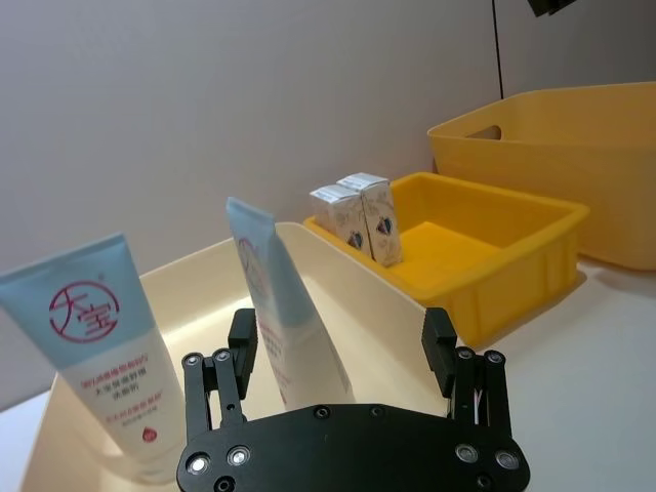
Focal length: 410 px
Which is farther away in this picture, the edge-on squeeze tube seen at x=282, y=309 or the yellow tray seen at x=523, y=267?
The more distant is the yellow tray.
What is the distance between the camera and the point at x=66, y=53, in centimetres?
Looks like 36.1 centimetres.
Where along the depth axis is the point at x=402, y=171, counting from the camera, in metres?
Its depth is about 0.542 metres.
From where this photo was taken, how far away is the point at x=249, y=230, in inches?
Close to 8.6 inches.
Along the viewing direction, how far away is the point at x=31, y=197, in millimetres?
384 millimetres from the camera.
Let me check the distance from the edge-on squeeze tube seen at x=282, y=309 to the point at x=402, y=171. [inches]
About 14.7 inches apart.
